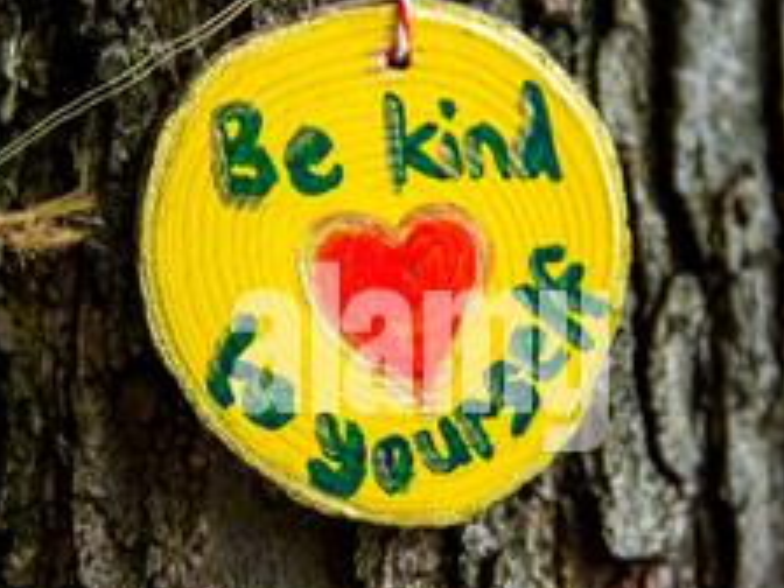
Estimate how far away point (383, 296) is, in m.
0.400
